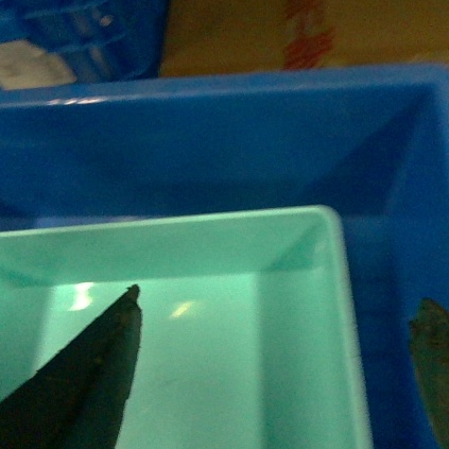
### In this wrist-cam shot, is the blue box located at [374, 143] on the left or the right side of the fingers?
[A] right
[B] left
A

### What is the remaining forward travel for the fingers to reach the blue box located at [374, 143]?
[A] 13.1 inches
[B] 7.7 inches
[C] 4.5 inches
B

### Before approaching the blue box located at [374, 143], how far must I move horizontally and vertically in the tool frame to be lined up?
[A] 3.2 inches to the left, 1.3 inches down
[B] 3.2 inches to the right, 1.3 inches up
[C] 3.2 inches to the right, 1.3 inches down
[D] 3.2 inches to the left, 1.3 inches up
C

